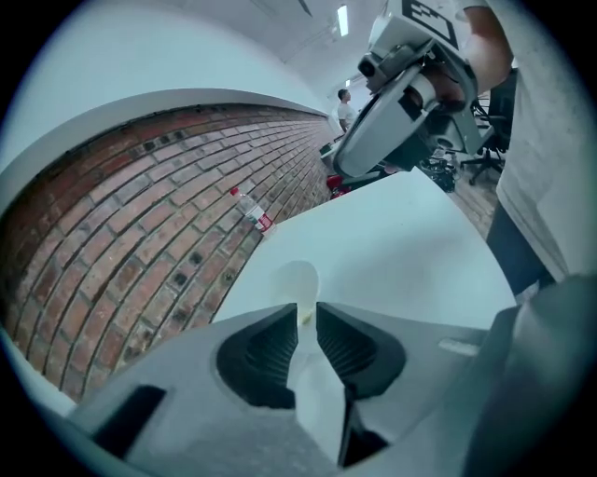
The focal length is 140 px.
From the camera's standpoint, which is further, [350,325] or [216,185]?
[216,185]

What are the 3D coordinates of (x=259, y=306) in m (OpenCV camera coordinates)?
(-0.094, 0.159, 0.296)

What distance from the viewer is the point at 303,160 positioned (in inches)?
45.24

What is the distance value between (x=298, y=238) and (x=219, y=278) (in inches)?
11.14

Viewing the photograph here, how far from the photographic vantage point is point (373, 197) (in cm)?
33.9

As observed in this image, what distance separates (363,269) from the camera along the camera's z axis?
0.223 m

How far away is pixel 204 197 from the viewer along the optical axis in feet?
1.411

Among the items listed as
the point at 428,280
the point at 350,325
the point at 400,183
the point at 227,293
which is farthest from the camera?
the point at 227,293

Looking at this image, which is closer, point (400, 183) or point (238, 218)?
point (400, 183)

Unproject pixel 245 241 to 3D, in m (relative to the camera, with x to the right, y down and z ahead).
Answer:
(-0.213, 0.015, 0.524)

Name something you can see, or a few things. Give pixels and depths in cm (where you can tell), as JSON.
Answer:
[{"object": "spoon", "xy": [304, 317]}, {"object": "white cup", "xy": [295, 279], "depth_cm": 29.9}]

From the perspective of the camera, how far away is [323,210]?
0.444m

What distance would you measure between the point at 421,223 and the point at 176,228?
599mm

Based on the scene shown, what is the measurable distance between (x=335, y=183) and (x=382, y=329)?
150.4 centimetres

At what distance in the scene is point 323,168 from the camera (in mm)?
1496

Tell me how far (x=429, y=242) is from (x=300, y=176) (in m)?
0.990

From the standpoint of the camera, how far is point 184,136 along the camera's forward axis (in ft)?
1.259

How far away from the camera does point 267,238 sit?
1.777 feet
